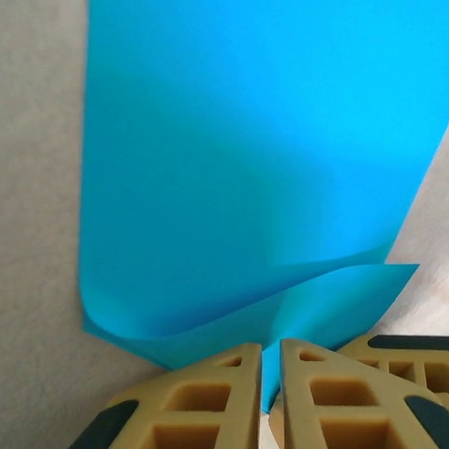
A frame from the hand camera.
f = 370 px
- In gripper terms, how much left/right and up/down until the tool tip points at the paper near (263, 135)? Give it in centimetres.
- It needs 0.1 cm to the left and 5.8 cm up.
